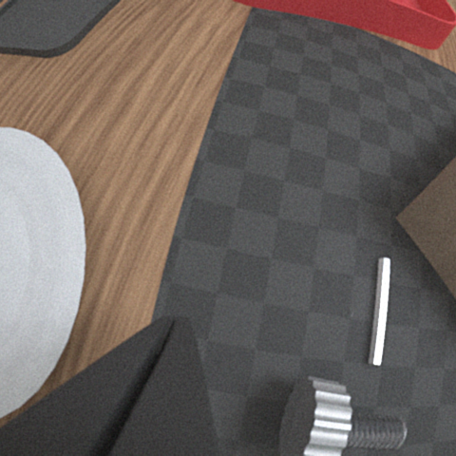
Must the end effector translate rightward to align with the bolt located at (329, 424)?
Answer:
Yes
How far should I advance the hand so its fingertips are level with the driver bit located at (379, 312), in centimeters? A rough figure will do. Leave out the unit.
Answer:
6
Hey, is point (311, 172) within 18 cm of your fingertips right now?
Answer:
Yes
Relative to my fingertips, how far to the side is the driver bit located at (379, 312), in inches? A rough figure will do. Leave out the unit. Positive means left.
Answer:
-4
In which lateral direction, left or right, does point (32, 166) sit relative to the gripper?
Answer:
left
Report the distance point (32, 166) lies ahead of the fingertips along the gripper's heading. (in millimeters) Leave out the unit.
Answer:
77
